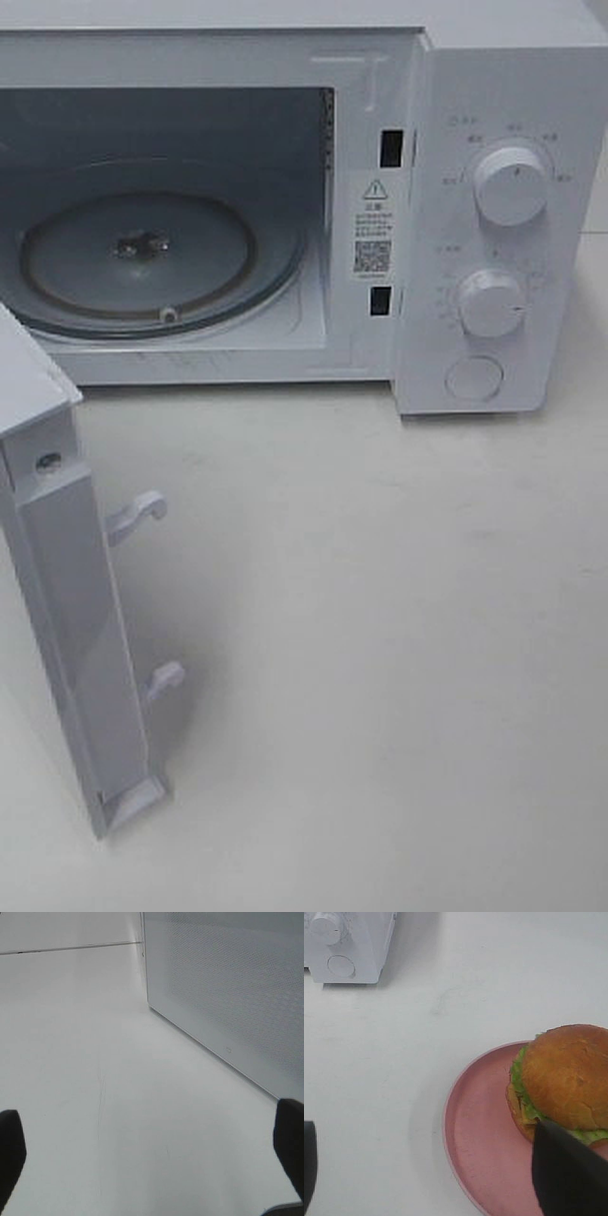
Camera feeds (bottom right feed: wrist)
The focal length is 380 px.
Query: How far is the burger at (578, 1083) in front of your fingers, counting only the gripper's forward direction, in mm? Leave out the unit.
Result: 168
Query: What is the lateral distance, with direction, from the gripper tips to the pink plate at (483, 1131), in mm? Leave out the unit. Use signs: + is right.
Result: +62
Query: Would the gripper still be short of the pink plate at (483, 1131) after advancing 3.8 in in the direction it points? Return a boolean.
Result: True
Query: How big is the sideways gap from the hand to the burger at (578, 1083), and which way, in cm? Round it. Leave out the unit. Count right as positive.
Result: +12
